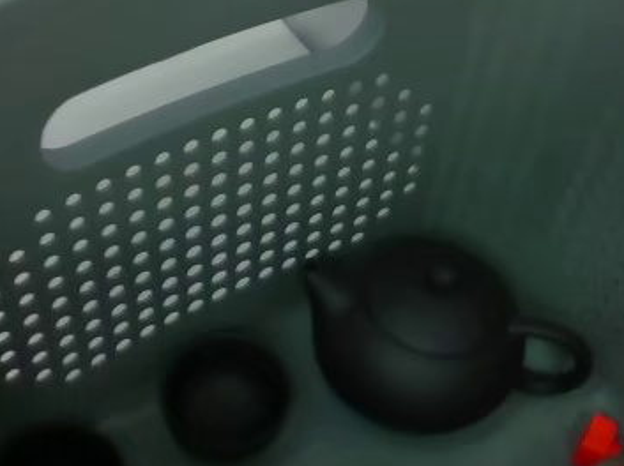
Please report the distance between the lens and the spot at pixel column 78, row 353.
35.5 centimeters
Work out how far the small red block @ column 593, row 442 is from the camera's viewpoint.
38.7 centimeters
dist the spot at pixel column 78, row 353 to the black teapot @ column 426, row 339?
11.6 centimeters
